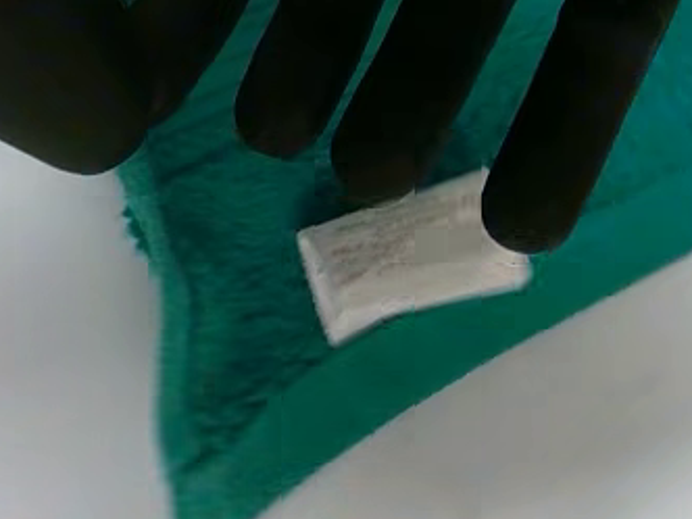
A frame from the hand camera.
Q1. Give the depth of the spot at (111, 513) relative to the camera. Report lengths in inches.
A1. Somewhere near 6.5 inches.

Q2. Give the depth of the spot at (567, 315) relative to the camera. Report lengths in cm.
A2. It's roughly 19.5 centimetres from the lens.

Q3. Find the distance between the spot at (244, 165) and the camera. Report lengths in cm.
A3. 17.2 centimetres or so.

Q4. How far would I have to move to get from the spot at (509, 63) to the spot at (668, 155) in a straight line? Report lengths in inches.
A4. Best guess: 1.8 inches.

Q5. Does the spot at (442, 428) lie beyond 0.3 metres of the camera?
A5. No

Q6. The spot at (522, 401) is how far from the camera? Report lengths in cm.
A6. That's 19.1 centimetres.

